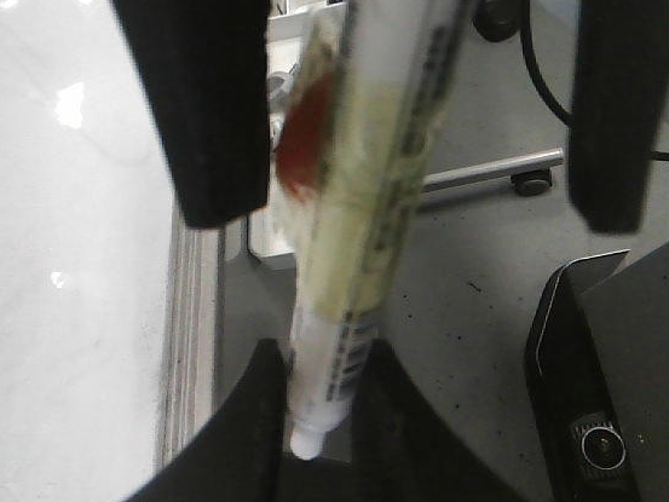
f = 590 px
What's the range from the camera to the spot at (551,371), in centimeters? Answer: 86.1 cm
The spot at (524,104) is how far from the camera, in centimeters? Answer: 116.2 cm
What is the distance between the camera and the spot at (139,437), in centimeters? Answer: 19.4 cm
